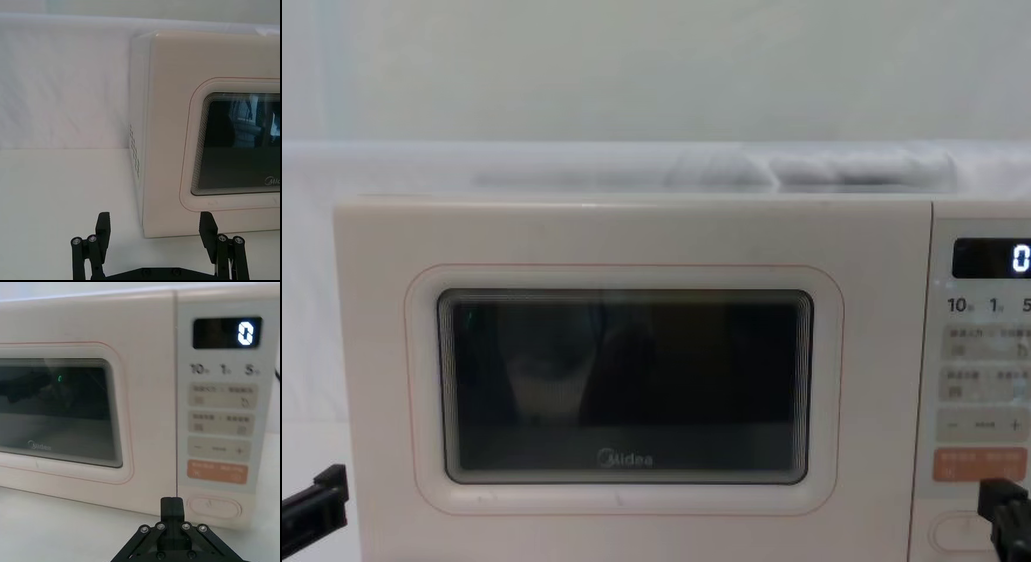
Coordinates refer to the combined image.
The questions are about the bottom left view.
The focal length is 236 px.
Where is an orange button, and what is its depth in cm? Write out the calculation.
Position in the image: (216, 472)
Edge pixels: (187, 468), (247, 475)
Apparent span = √((247 - 187)² + (475 - 468)²) = 60 px
Real span ≈ 5.8 cm
Distance = focal length × real span / apparent span = 236 × 5.8 / 60 = 22.8 cm
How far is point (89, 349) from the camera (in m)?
0.216
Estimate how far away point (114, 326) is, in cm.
20.0
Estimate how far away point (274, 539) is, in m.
0.255
